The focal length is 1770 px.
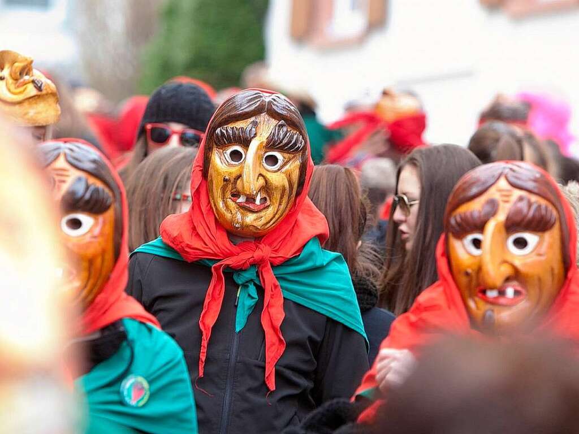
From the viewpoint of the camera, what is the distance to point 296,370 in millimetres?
5517

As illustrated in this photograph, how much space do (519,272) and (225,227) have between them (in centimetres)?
160

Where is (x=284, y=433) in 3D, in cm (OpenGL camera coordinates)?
(-1, -56, -456)

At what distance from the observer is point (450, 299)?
427 centimetres

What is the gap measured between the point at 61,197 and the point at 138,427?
0.65 metres

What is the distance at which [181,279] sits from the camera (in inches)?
222

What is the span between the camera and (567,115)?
13.1 m

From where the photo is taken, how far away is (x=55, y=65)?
33.6m

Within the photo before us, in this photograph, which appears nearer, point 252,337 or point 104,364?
point 104,364

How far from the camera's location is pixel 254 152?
5389mm

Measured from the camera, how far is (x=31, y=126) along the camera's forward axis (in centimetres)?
600

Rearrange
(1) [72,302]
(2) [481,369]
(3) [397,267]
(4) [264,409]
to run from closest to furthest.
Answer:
(2) [481,369] < (1) [72,302] < (4) [264,409] < (3) [397,267]

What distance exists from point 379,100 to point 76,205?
8350 mm

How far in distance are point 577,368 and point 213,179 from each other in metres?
2.30

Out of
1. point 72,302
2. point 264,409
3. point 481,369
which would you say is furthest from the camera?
point 264,409

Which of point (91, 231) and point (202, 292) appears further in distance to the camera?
point (202, 292)

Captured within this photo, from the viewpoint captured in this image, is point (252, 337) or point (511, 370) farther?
point (252, 337)

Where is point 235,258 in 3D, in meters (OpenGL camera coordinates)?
(-0.17, -0.13, -5.49)

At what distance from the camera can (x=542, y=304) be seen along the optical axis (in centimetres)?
416

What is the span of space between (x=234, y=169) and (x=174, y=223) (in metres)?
0.40

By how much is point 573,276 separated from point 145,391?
1.06 m

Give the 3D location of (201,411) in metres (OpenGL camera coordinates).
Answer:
(-0.27, -0.58, -5.32)

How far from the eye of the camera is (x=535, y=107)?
42.4ft
